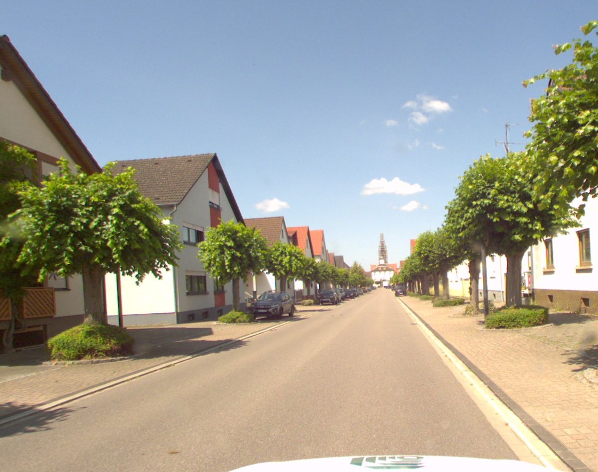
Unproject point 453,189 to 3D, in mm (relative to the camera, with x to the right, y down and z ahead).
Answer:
(4497, -1320, 12552)

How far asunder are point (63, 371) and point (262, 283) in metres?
35.2

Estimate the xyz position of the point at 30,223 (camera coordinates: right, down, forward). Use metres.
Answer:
(-5.80, -0.19, 11.39)

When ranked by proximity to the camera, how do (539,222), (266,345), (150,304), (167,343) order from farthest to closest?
(150,304) > (167,343) > (266,345) > (539,222)

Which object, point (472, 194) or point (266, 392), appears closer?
point (266, 392)

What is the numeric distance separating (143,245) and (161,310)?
1326cm

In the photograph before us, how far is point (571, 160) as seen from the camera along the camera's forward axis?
15.9 feet

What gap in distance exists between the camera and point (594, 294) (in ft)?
45.0

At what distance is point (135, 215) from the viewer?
12491 millimetres

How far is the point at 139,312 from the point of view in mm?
24844

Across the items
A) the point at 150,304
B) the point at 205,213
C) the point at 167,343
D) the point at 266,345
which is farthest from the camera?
the point at 205,213

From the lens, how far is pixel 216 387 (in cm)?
729

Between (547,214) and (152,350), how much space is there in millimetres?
11763

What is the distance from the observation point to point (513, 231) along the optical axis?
12203 millimetres

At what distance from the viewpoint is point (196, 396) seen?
6.94 metres

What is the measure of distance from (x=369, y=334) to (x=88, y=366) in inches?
302

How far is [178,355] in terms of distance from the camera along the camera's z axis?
12390mm

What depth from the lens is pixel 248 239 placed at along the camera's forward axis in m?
23.9

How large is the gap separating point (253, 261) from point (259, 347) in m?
11.1

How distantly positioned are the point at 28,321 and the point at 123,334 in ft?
12.1

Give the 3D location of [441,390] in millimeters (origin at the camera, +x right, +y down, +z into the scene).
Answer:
(2102, 2226, 6159)

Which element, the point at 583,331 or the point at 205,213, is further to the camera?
the point at 205,213
